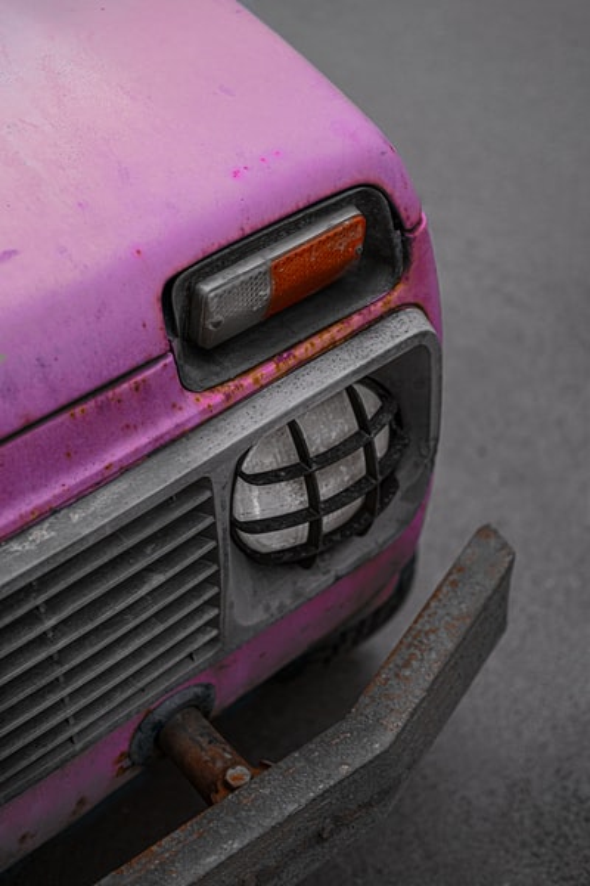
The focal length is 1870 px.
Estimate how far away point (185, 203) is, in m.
1.40
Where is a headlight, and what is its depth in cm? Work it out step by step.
Pixel: (319, 476)
Edges: (244, 548), (396, 403)
Apparent size = sqrt((396 - 244)^2 + (548 - 403)^2) = 210 px
Actual size ≈ 17.2 cm
Distance from the camera = focal length * actual size / apparent size = 1870 * 17.2 / 210 = 153.2 cm
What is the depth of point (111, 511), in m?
1.37
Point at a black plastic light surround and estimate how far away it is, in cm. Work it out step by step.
Pixel: (301, 313)
Edges: (174, 355), (398, 225)
Apparent size = sqrt((398 - 174)^2 + (355 - 225)^2) = 259 px
Actual size ≈ 20.4 cm
Distance from the camera = focal length * actual size / apparent size = 1870 * 20.4 / 259 = 147.3 cm
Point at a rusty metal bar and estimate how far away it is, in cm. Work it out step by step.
Pixel: (204, 755)
Edges: (170, 719), (236, 789)
Apparent size = sqrt((236 - 170)^2 + (789 - 719)^2) = 96 px
Actual size ≈ 8.0 cm
Distance from the camera = focal length * actual size / apparent size = 1870 * 8.0 / 96 = 155.8 cm
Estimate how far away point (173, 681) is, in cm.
153.4
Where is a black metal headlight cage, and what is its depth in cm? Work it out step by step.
Pixel: (320, 507)
Edges: (254, 558), (400, 414)
Apparent size = sqrt((400 - 254)^2 + (558 - 414)^2) = 205 px
Actual size ≈ 17.2 cm
Distance from the camera = focal length * actual size / apparent size = 1870 * 17.2 / 205 = 156.9 cm
